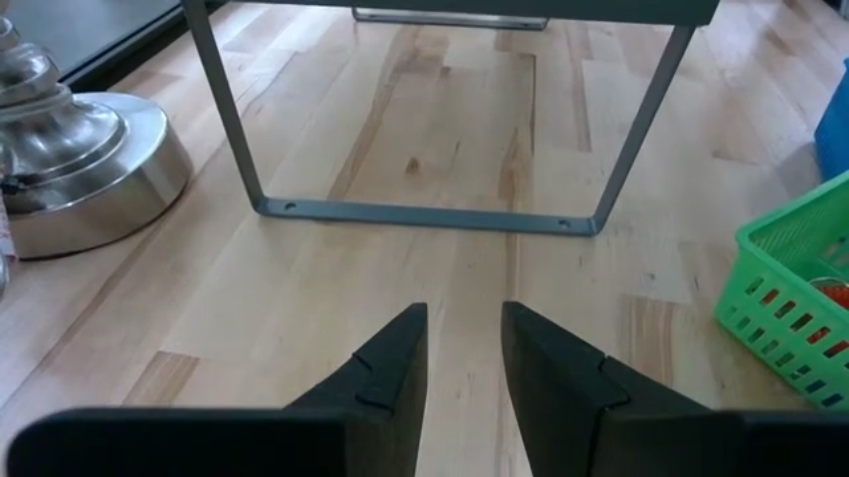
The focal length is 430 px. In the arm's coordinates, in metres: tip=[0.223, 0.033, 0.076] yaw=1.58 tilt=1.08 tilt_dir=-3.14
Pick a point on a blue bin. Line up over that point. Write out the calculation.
Blue bin: at (827, 160)
Spot straight below the gripper: (449, 440)
Offset right in the image: about 0.273 m
Offset up in the image: about 0.186 m
Image right, in the arm's axes = (cos(yaw), sin(yaw)) = (cos(1.58), sin(1.58)) = (-0.009, 1.000)
Image up, in the arm's axes = (-sin(yaw), cos(yaw)) = (-1.000, -0.009)
Move = offset right * image right + offset up * image up = 0.273 * (-0.009, 1.000) + 0.186 * (-1.000, -0.009) = (-0.188, 0.271) m
Goal = tip + move = (0.223, 0.033) + (-0.188, 0.271) = (0.035, 0.304) m
Distance to move = sqrt((-0.188)^2 + 0.271^2) = 0.330 m
Lined up to begin with (within 0.02 m)? 0.330 >= 0.02, so no
